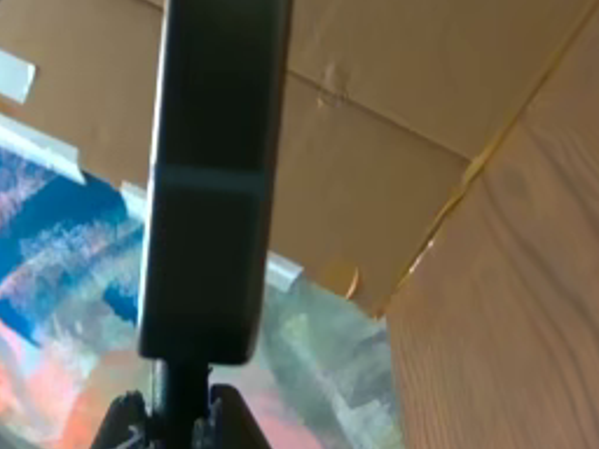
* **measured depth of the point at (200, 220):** 74mm.
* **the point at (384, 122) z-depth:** 824mm.
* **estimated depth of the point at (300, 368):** 976mm.
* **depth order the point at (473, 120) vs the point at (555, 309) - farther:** The point at (473, 120).
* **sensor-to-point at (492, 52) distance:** 787mm.
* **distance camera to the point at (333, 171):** 851mm.
